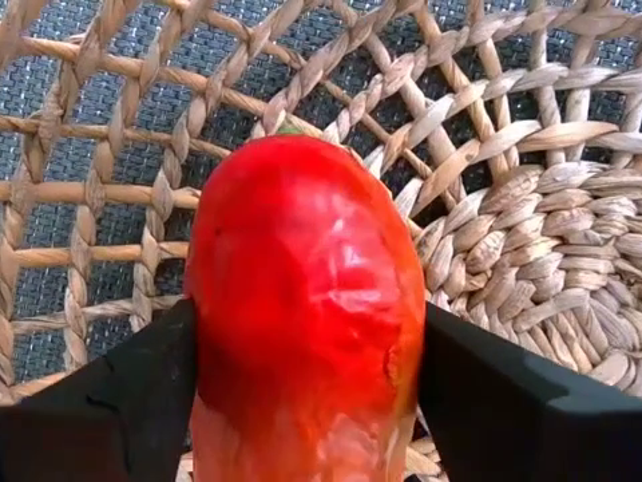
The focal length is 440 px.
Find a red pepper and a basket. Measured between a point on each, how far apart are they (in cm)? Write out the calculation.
Red pepper: at (305, 276), depth ≈ 8.1 cm
Basket: at (549, 240), depth ≈ 14.3 cm
Difference across the image ≈ 8.7 cm
Depth difference = 14.3 − 8.1 = 6.2 cm
Distance = √(difference across the image² + depth difference²) = √(8.7² + 6.2²) = 10.7 cm
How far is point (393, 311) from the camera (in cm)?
8.3
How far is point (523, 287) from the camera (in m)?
0.145
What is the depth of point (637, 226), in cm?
13.8
